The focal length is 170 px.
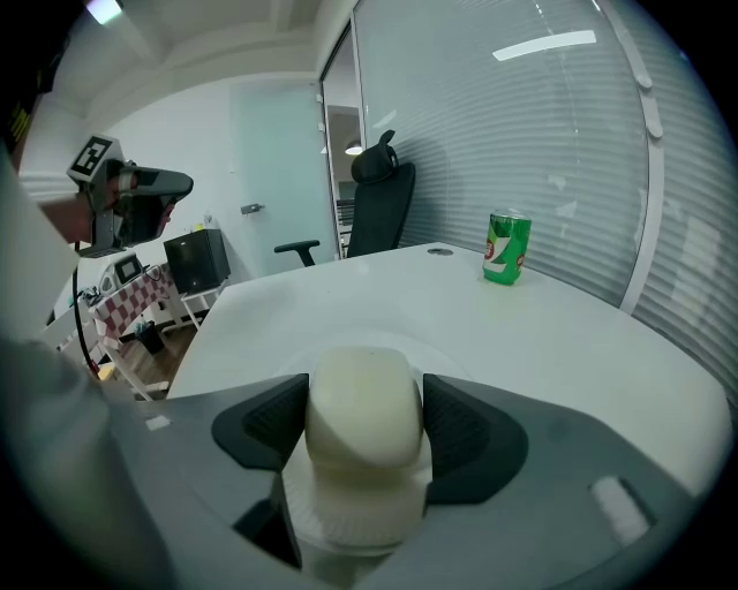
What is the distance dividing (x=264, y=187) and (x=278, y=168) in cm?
22.4

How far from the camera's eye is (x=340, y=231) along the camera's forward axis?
75.71 inches

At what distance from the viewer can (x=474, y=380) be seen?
111mm

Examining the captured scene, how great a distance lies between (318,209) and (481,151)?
1.641 metres

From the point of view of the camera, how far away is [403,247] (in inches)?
31.76

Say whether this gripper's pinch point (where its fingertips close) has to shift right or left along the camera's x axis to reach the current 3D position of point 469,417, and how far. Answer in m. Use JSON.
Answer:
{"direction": "right", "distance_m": 0.043}

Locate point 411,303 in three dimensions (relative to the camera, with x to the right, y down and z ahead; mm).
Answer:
(54, 15, 219)

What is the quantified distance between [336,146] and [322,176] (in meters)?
0.454

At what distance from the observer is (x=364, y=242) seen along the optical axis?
766 mm

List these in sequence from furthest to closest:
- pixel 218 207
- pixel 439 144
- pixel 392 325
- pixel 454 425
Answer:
1. pixel 218 207
2. pixel 439 144
3. pixel 392 325
4. pixel 454 425

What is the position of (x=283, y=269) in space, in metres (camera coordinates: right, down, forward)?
(-0.909, -0.244, 1.725)

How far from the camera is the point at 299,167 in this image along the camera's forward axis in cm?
143.2

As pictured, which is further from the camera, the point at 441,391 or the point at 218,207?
the point at 218,207

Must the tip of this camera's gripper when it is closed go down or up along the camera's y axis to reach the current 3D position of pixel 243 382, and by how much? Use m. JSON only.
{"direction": "down", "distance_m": 0.025}

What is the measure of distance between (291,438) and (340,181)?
7.264 feet

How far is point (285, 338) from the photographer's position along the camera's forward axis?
173 mm

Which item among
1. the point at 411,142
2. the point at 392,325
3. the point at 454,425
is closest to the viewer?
the point at 454,425

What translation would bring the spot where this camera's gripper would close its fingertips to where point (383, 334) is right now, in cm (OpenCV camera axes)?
(2.1, -1.3, 5.3)

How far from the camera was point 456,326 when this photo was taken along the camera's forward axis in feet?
0.559

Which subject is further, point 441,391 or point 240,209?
point 240,209

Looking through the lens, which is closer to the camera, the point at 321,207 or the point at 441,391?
the point at 441,391

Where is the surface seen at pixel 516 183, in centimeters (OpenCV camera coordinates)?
(35.6, -26.3, 30.4)

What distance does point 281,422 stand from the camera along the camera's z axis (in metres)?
0.060

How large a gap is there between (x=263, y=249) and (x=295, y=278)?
1.586m

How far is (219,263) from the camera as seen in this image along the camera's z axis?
122.1cm

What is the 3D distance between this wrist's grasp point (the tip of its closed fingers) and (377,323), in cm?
8.5

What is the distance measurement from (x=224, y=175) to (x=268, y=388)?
2.036m
